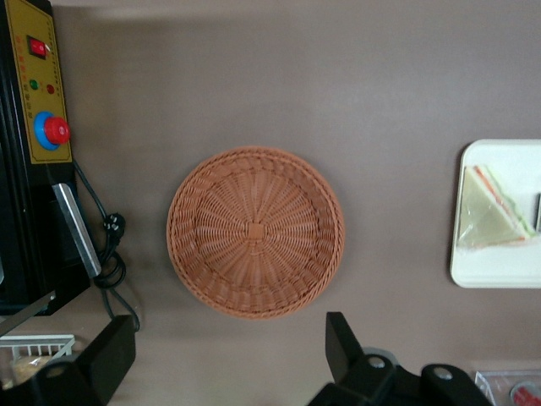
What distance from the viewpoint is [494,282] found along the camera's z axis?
60.4cm

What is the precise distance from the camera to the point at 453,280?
0.608 metres

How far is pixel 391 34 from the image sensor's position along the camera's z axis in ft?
1.769

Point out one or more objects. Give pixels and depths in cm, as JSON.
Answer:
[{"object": "yellow control panel", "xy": [40, 80], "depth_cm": 50.3}, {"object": "tray", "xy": [494, 274], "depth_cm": 60.3}]

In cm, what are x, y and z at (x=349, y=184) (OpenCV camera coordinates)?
(13.6, -4.0, 58.0)

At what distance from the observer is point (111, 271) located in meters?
0.607

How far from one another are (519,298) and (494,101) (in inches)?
14.41

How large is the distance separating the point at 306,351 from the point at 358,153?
38.8 cm

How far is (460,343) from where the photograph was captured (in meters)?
0.628

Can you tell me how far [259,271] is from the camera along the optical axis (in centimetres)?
59.4

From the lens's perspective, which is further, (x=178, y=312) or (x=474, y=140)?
(x=178, y=312)

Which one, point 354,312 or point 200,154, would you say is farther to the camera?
point 354,312

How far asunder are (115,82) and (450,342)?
2.547 feet

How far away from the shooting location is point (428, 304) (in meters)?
0.616

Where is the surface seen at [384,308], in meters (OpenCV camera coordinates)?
(0.211, 0.191, 0.618)

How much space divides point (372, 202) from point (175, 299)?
40.6 cm

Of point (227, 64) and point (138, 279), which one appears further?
point (138, 279)

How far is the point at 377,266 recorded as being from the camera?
60.5cm
